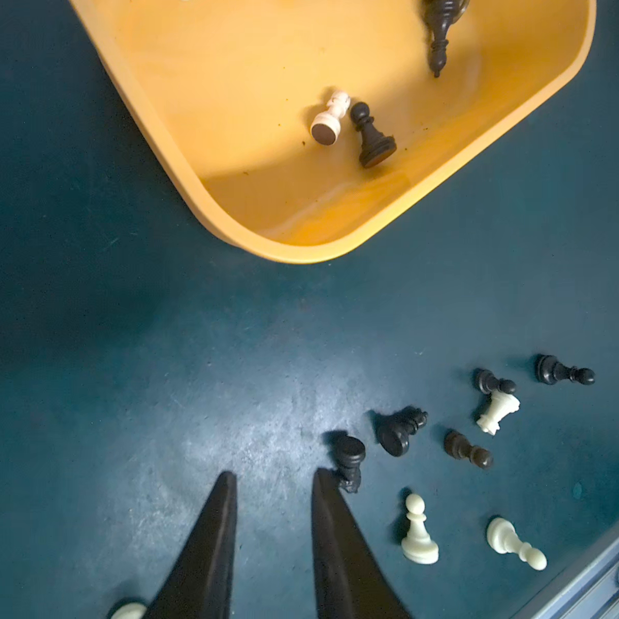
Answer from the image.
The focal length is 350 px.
> In the displayed image, does the small brown pawn located at (458,445) lie down or up relative to the dark pawn located at (378,147)?
down
> Please indicate whether the robot's gripper is to the left or right of the small brown pawn located at (458,445) in the image.
left
> Can you tell me which way the gripper should slide sideways to line up with the dark pawn located at (378,147)?
right
